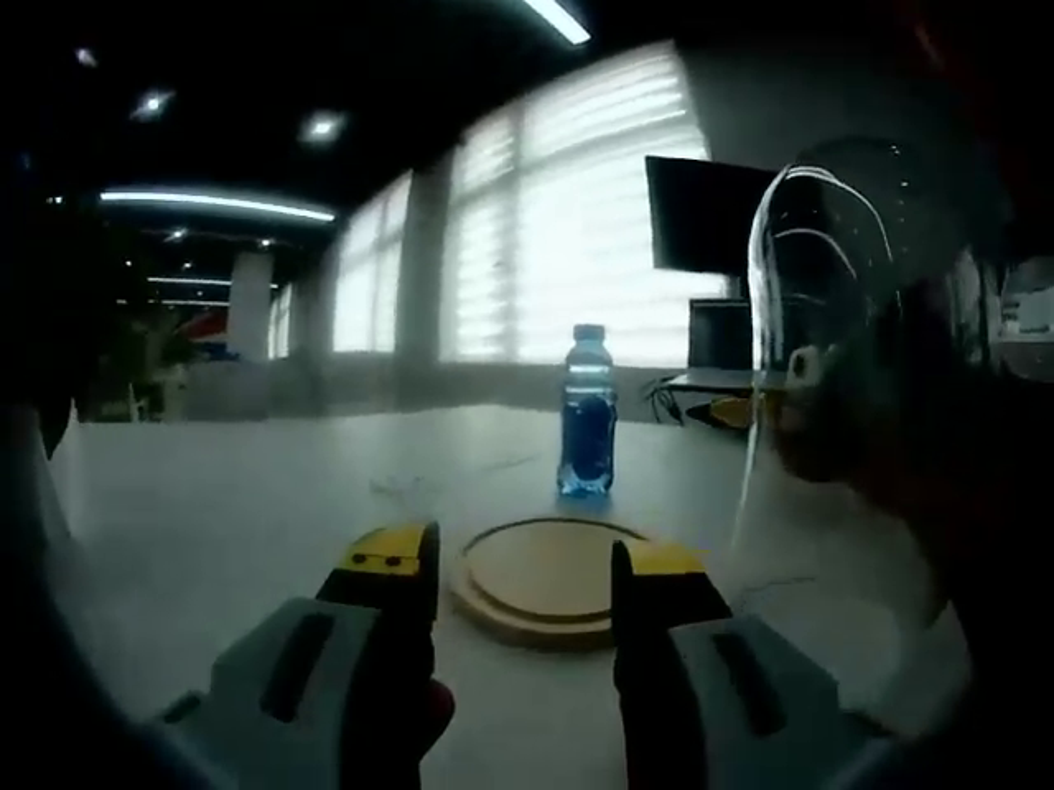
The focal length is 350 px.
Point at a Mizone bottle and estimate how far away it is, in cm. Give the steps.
Pixel: (587, 415)
Endpoints: (562, 409), (616, 412)
Size in the image = √((616 - 562)² + (412 - 409)²) = 54 px
Real size ≈ 6.5 cm
Distance = focal length · real size / size in the image = 350 · 6.5 / 54 = 42.1 cm
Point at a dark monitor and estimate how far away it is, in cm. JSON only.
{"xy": [705, 211], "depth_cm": 84.7}
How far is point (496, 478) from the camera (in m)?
0.481
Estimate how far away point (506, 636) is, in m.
0.164
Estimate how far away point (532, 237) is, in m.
1.784
